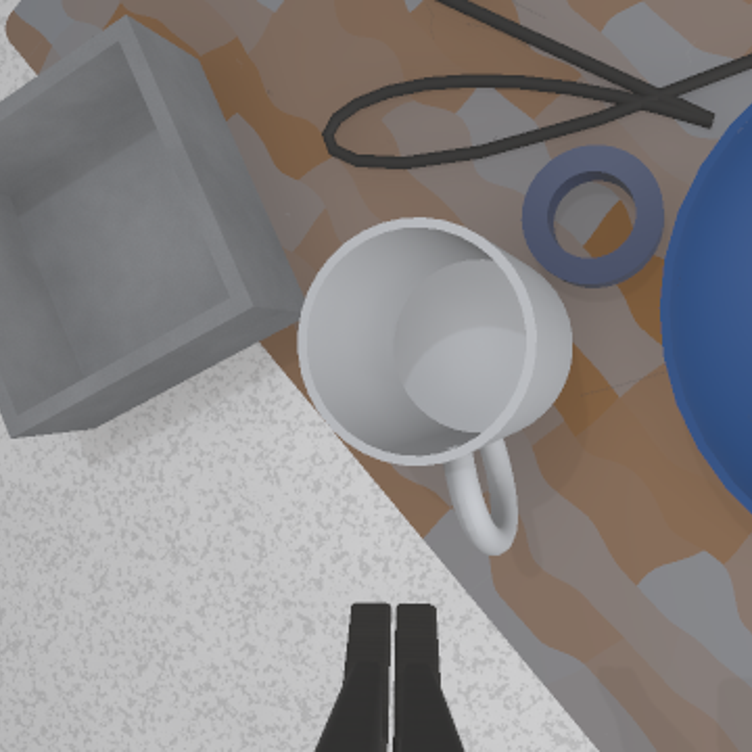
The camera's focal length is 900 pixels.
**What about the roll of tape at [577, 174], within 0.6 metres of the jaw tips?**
Yep

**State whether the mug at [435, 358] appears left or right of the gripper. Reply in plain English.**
From what I can see, right.

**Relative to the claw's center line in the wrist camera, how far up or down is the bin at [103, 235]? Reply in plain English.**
A correction of 0.018 metres up.

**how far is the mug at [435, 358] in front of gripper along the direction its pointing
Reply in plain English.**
It's 0.240 metres.

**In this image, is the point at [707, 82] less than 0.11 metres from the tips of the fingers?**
Nope

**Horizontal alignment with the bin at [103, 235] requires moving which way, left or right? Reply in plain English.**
Hmm, left.

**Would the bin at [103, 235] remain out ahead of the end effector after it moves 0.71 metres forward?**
Nope

